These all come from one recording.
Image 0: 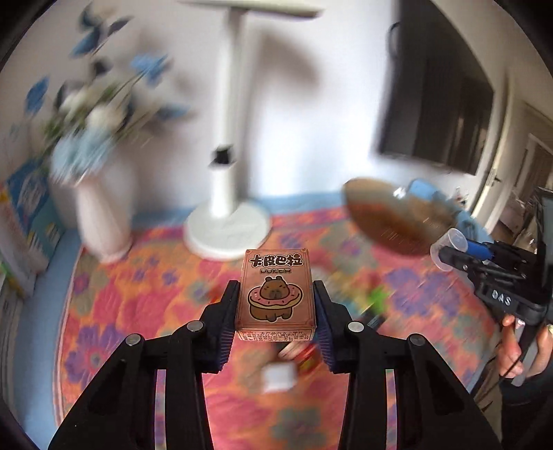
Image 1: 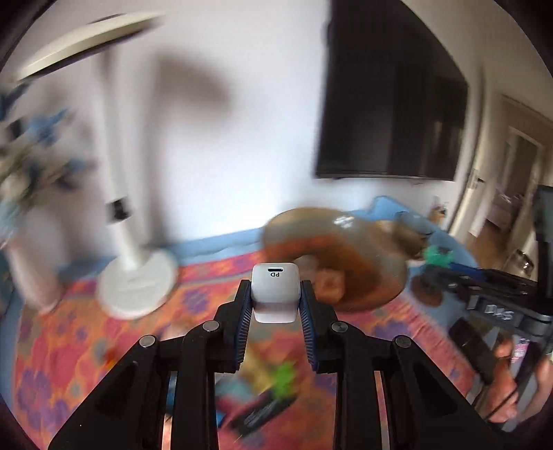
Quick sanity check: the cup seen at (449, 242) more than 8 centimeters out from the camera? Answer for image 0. yes
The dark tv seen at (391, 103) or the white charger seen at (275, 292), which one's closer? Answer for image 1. the white charger
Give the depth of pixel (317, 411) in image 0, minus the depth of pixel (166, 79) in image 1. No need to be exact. -9 centimeters
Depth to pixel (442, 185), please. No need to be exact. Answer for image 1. 96 centimeters
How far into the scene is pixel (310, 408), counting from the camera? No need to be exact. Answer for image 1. 18 centimeters
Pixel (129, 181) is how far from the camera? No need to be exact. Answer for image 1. 33 centimeters
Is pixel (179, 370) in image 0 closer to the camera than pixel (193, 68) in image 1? yes
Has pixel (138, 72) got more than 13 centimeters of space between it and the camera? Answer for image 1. yes
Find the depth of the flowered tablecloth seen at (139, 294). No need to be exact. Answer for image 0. 25 centimeters
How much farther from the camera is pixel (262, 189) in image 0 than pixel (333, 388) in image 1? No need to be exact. 30 centimeters
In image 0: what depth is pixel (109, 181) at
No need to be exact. 34 centimeters
